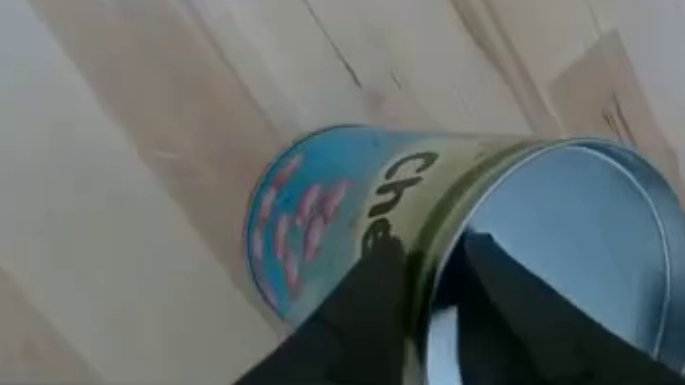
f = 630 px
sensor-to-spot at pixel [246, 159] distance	18.6 centimeters
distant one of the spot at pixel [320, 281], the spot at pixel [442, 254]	The spot at pixel [320, 281]
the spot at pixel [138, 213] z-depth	17.6 centimeters
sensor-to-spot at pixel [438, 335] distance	9.6 centimeters
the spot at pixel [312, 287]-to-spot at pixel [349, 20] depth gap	6.0 centimeters
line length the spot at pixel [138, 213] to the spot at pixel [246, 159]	3.4 centimeters
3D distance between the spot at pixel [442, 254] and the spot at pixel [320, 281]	4.1 centimeters
